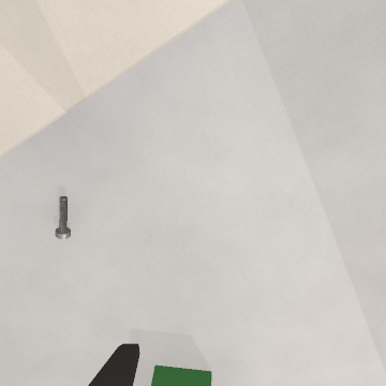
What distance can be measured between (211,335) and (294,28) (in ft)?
0.44

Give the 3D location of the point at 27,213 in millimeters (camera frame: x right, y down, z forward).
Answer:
(-64, 8, 199)

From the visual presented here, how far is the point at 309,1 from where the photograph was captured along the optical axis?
0.513 ft

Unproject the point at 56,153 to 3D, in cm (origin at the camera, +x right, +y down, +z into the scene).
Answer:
(-5.0, -1.4, 18.7)

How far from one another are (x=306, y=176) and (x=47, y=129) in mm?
96

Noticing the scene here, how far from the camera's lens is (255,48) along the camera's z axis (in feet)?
0.54

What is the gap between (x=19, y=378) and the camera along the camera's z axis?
0.24 metres

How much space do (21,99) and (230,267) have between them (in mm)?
102

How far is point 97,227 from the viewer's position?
199mm

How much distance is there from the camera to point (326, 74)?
166 mm

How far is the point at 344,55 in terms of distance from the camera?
163 millimetres

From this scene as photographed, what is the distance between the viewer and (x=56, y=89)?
149 mm

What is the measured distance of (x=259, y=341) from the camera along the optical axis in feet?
0.72
